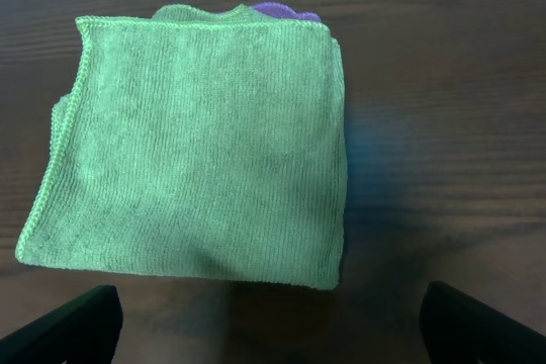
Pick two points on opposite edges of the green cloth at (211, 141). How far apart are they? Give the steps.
Actual span: about 15.1 cm
Edges: (51, 129), (343, 152)
Span in pixels = sqrt((343 - 51)^2 + (152 - 129)^2) = 293 px
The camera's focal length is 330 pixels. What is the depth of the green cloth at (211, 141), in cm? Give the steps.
Distance = focal length * actual span / span in pixels = 330 * 15.1 / 293 = 17.0 cm
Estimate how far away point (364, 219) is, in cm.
18.4
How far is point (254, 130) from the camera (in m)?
0.16
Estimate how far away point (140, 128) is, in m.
0.16
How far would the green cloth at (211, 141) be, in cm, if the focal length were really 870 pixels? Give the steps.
Distance = focal length * actual span / span in pixels = 870 * 15.1 / 293 = 44.8 cm
